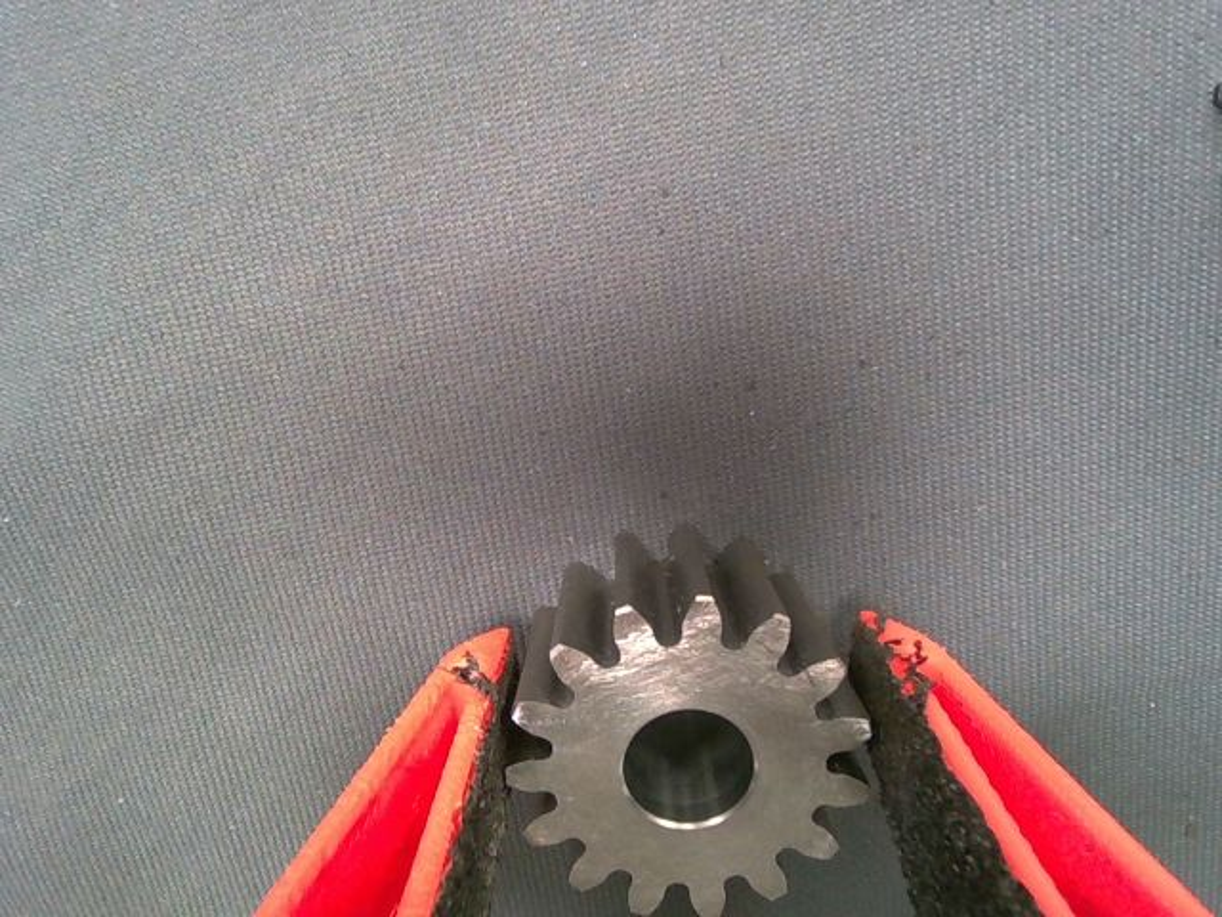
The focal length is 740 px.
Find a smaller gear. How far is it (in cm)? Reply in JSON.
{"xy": [686, 755], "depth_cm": 8.8}
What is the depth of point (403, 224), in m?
0.095
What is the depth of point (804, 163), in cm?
9.4
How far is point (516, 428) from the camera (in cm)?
10.1
